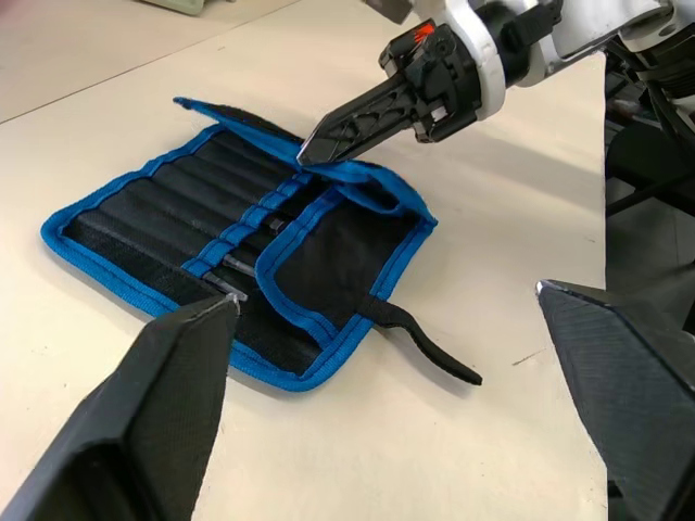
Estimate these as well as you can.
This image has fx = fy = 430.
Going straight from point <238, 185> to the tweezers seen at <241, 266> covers 6.8 centimetres.
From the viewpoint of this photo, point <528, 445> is 19.1 centimetres away.
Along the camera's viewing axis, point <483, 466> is 18.2 centimetres out.
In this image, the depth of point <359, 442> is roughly 18.1 centimetres.
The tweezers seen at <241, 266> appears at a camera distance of 22.1 centimetres.
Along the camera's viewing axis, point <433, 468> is 17.8 centimetres out.
